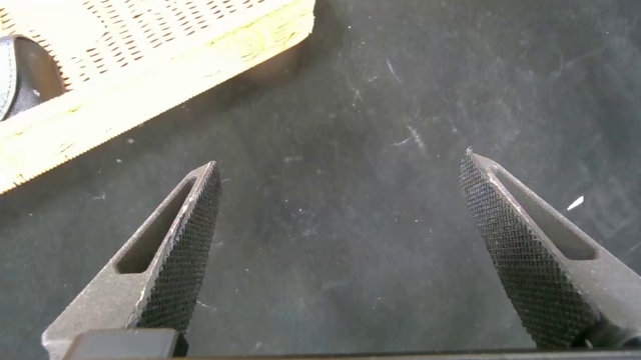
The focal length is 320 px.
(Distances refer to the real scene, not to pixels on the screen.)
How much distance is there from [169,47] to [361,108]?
15.9 cm

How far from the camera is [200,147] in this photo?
0.866 ft

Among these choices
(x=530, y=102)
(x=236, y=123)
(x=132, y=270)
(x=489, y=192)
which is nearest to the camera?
(x=132, y=270)

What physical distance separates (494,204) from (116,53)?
11.45 inches

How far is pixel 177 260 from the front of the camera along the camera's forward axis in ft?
0.28

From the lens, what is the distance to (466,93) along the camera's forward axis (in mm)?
309

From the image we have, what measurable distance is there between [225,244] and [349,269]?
9.9 cm

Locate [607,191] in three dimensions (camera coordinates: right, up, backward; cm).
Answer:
(28.4, -1.2, -31.0)

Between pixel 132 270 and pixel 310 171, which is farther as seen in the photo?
pixel 310 171

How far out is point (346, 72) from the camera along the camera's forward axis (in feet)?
0.96

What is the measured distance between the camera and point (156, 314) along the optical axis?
0.239 feet

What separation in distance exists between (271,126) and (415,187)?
0.13 meters

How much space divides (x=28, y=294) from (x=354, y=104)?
0.947 feet

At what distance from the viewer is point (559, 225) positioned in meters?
0.08

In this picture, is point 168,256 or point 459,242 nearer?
point 168,256

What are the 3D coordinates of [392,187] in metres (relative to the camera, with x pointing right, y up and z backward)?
(0.067, -0.007, -0.278)

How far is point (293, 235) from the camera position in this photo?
0.26 m

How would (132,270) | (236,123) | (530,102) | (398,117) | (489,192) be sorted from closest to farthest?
1. (132,270)
2. (489,192)
3. (236,123)
4. (398,117)
5. (530,102)

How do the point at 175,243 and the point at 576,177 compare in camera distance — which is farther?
the point at 576,177

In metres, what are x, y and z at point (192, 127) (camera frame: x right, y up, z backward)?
(-0.100, 0.043, -0.266)

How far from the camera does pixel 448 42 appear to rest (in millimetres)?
318

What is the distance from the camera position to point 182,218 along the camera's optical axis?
92 millimetres

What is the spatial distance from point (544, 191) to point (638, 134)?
131 mm
